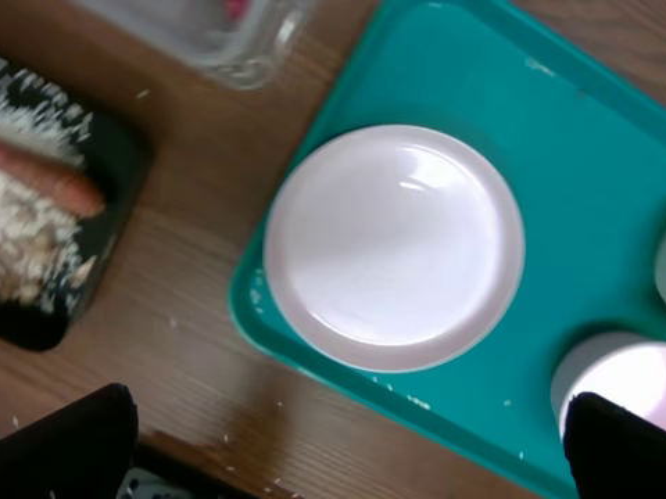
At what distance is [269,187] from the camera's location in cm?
33.9

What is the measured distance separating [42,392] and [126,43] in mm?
296

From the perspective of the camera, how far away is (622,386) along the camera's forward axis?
1.085ft

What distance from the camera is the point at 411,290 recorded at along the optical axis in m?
0.35

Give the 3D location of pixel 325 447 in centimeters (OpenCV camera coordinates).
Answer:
(-0.6, 17.4, 39.6)

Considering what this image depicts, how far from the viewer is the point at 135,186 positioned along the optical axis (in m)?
0.34

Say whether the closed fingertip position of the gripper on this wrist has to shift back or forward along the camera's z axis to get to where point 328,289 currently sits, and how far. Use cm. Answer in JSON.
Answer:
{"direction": "forward", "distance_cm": 25.6}

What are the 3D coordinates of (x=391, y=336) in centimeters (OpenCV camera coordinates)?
(4.8, 7.0, 35.9)

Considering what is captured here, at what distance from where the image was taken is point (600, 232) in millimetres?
336

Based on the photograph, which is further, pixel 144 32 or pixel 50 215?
pixel 50 215

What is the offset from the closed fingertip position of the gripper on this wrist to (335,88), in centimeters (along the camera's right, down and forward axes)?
(-0.2, -14.3, 20.9)

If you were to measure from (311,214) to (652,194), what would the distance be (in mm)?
258

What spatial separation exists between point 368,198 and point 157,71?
174 mm

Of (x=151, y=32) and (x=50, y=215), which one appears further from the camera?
(x=50, y=215)

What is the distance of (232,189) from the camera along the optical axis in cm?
34.1

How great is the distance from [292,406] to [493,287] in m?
0.20

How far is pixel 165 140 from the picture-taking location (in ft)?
1.09

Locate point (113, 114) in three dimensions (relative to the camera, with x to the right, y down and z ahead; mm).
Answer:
(-158, -97, 330)

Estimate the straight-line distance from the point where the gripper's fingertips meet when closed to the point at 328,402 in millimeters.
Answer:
305

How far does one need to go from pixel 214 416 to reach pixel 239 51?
0.29 meters

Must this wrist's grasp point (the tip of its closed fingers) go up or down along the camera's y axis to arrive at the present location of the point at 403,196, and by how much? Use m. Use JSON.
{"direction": "up", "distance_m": 0.073}

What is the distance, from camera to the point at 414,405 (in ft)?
1.24

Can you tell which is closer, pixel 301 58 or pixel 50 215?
pixel 301 58

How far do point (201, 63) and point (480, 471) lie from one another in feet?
1.34

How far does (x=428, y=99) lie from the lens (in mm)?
317
